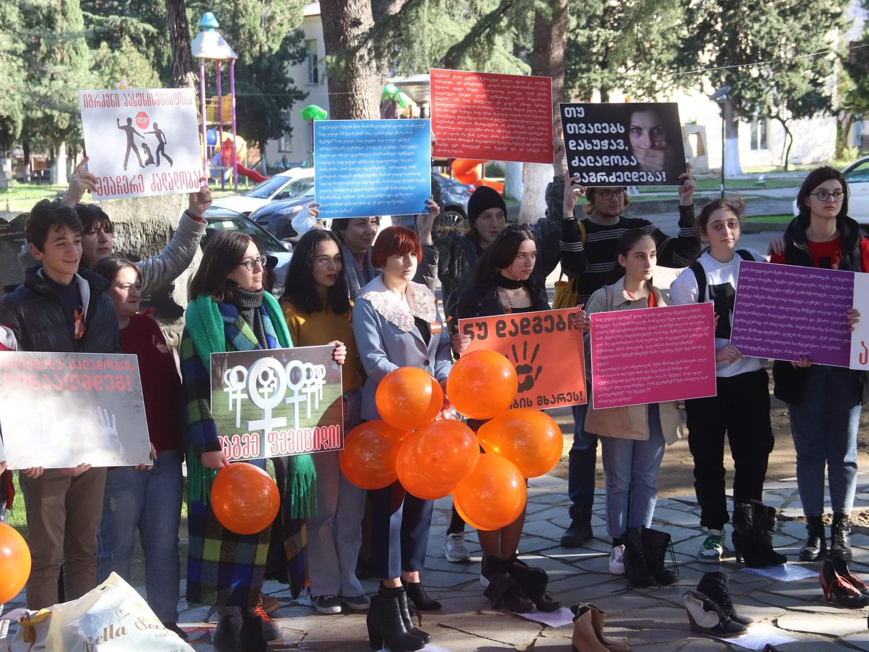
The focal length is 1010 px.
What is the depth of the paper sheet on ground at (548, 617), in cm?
480.1
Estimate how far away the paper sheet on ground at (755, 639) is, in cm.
444.9
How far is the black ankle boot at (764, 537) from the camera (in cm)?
534.8
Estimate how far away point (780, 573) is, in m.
5.234
